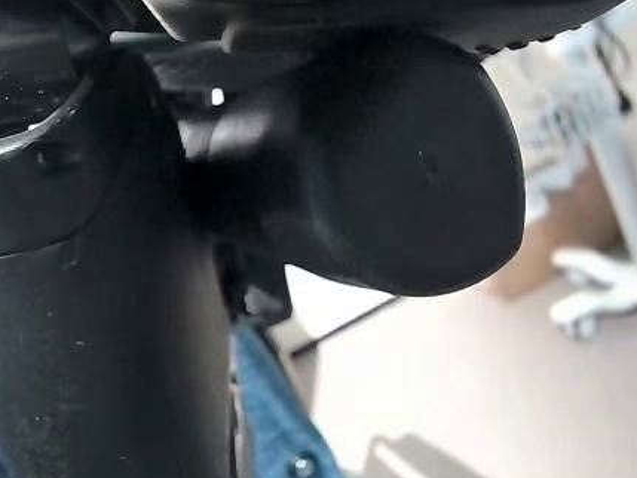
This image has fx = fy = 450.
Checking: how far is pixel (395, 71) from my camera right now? 6.3 centimeters.
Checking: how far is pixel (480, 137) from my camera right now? 6.6 centimeters.
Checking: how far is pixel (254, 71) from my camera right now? 7.7 centimeters.
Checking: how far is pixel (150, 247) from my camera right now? 6.8 centimeters.
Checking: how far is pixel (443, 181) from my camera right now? 6.6 centimeters.
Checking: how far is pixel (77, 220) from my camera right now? 5.8 centimeters.
